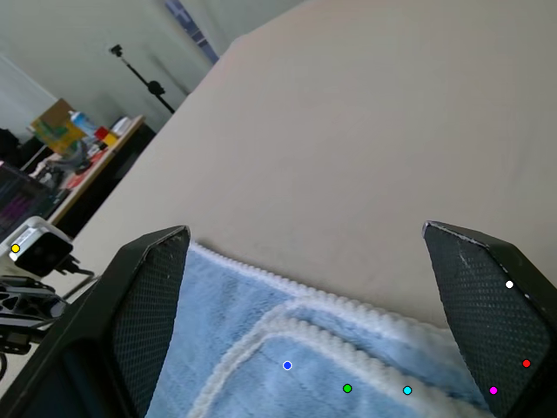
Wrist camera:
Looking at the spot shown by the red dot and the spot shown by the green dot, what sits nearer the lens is the spot shown by the red dot.
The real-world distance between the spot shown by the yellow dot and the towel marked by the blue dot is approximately 295 millimetres.
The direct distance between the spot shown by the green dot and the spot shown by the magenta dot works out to 76 millimetres.
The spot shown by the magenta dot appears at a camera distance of 70 millimetres.
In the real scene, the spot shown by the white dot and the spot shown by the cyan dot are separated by 75 millimetres, point to point.
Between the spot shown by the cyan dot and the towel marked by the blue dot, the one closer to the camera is the spot shown by the cyan dot.
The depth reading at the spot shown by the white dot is 65 millimetres.
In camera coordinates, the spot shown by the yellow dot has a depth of 317 millimetres.
